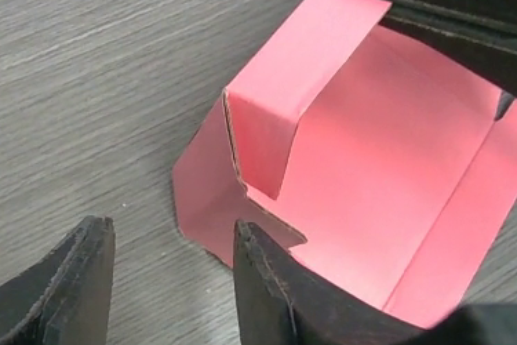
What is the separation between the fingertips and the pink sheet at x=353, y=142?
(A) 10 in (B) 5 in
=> B
